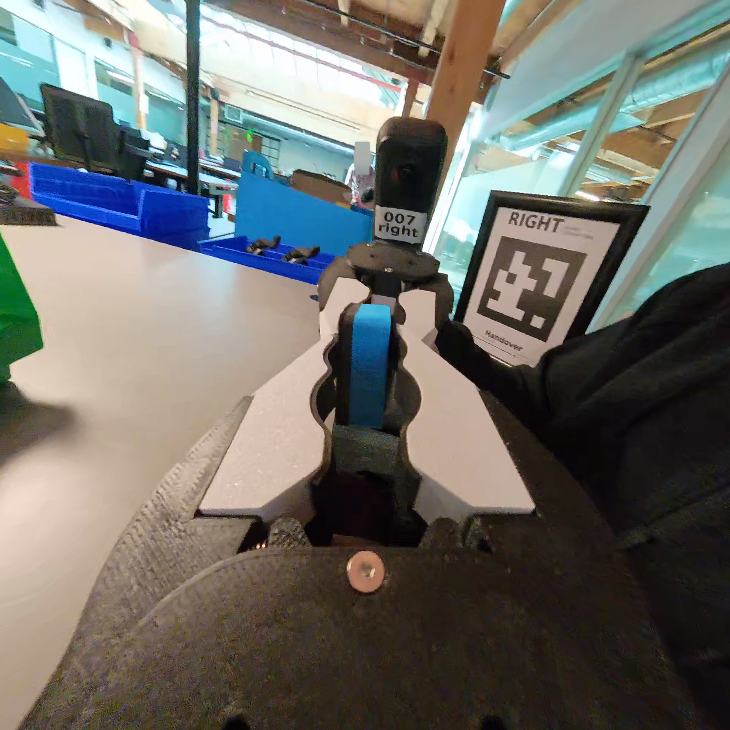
Can you tell if point (394, 433) is more than 20 centimetres away from the camera? yes
Kindly provide the distance between point (264, 410) and point (394, 433). Answer in cm. 20.6 centimetres
Point (264, 410) or point (697, 145), which one's closer? point (264, 410)
